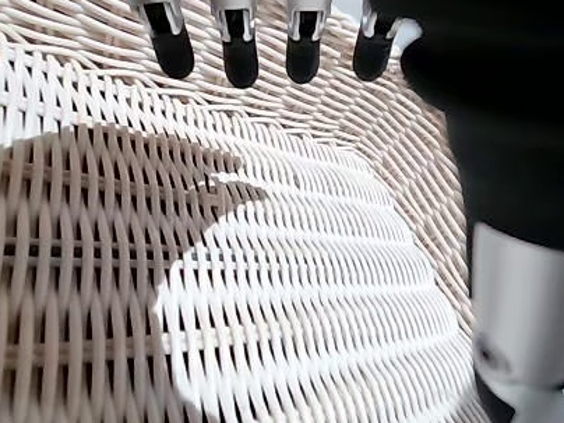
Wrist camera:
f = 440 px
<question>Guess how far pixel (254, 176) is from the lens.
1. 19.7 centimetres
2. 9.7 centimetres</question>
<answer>1.</answer>
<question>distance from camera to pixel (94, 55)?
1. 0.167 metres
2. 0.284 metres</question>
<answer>1.</answer>
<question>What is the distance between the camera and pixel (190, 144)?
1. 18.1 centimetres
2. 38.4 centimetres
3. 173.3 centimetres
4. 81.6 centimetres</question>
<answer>1.</answer>
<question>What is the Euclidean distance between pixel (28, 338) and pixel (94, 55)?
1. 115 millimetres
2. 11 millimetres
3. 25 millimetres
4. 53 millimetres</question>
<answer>1.</answer>
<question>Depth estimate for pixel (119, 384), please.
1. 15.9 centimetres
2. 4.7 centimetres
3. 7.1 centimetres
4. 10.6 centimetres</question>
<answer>4.</answer>
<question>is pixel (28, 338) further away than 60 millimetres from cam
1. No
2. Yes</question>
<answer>2.</answer>
